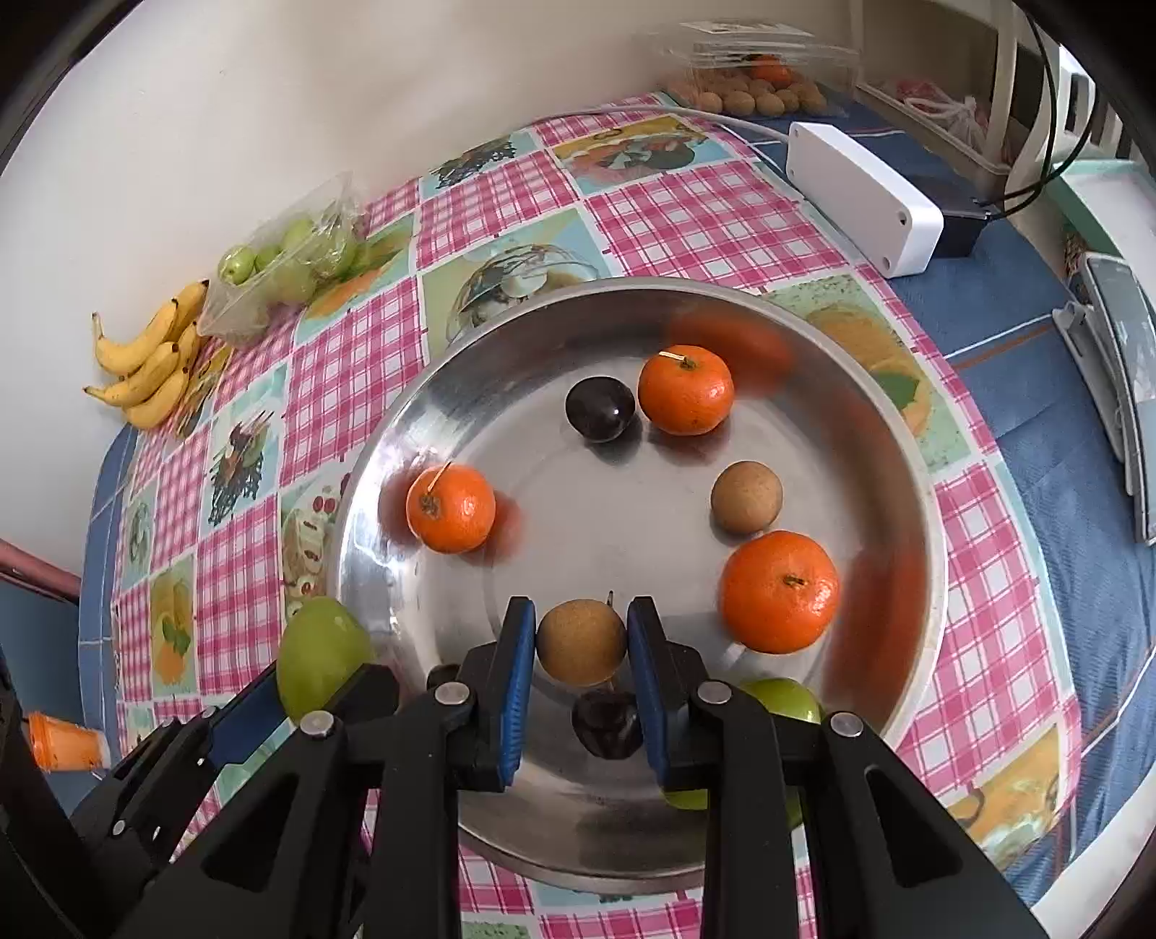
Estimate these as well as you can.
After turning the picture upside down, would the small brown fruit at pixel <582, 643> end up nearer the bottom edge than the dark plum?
No.
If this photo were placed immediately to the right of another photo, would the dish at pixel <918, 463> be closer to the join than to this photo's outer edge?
No.
